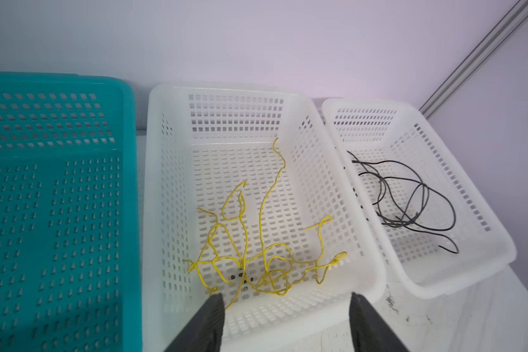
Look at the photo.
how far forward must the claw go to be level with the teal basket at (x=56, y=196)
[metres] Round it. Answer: Something like 0.20 m.
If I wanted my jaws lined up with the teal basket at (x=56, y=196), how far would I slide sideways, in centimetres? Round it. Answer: Around 32 cm left.
